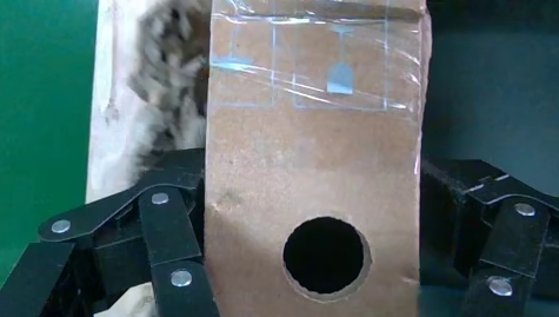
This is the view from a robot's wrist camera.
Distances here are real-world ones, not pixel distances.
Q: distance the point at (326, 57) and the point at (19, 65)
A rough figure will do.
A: 35 centimetres
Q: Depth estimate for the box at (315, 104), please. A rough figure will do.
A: 13 centimetres
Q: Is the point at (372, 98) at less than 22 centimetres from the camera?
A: Yes
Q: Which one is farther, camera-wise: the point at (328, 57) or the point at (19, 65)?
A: The point at (19, 65)
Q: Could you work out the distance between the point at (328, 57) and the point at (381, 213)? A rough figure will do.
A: 4 centimetres
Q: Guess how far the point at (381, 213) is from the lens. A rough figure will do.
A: 13 centimetres
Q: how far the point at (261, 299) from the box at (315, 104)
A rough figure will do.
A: 5 centimetres
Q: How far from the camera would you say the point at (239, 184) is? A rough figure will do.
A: 13 centimetres
